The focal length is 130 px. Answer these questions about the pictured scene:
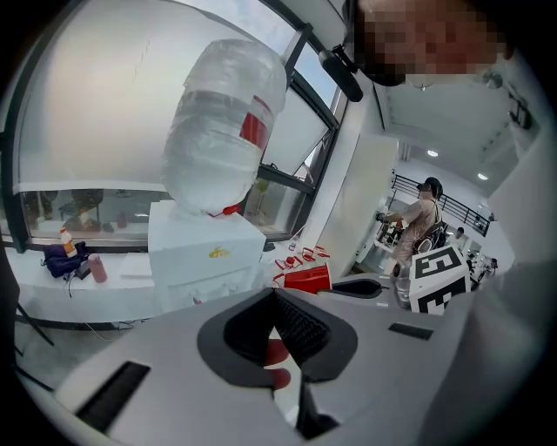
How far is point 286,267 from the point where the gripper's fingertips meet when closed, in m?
0.835

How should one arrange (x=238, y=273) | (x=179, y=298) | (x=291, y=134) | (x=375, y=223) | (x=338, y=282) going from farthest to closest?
(x=375, y=223) → (x=291, y=134) → (x=238, y=273) → (x=179, y=298) → (x=338, y=282)

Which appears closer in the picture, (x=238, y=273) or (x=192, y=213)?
(x=192, y=213)

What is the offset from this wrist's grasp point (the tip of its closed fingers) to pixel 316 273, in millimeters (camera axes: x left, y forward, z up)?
(-53, 88, -26)

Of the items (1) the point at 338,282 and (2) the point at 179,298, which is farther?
(2) the point at 179,298

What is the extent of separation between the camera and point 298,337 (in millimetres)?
71

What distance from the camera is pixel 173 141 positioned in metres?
0.190

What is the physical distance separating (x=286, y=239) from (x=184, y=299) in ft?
4.330

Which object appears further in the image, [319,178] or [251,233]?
[319,178]

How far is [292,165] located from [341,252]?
1106 mm

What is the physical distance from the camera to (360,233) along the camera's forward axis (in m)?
1.166

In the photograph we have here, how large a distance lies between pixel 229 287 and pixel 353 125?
1871mm

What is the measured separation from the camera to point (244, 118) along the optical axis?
0.213 meters

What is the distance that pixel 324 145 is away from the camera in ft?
4.568

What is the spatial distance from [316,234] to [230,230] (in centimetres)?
130.7

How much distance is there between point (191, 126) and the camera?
0.183 m

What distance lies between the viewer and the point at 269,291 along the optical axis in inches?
3.85

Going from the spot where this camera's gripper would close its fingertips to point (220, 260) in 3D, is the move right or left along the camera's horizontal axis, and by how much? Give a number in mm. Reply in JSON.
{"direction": "left", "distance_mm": 143}

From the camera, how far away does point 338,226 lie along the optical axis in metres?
1.319

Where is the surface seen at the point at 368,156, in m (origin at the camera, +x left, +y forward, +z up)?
(-0.936, 1.111, 0.698)

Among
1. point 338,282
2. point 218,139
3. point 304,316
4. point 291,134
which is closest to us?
point 304,316

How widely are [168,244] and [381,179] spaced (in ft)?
5.029

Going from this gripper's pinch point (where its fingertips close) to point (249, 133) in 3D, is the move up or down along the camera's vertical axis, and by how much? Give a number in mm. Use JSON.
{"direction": "up", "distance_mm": 239}

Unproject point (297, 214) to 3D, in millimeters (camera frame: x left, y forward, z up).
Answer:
(-247, 1668, 116)

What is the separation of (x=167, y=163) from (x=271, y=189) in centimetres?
111.4

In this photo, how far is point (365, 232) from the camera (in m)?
1.144

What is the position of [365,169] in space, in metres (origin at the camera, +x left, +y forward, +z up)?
(-0.888, 1.140, 0.555)
